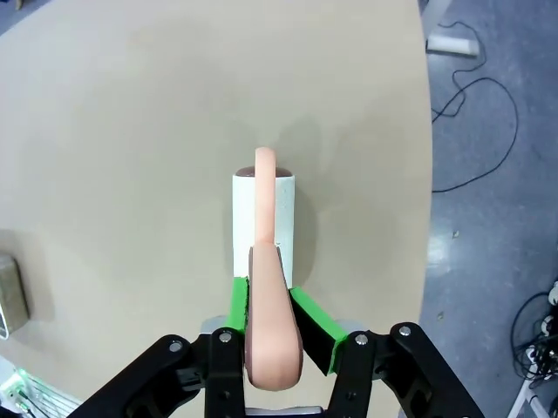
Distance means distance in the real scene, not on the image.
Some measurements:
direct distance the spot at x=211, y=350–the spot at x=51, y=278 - 365 mm
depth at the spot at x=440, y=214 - 1020 mm
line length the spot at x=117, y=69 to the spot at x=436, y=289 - 1164 mm
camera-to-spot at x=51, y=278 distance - 332 mm
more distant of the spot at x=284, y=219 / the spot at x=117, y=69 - the spot at x=117, y=69
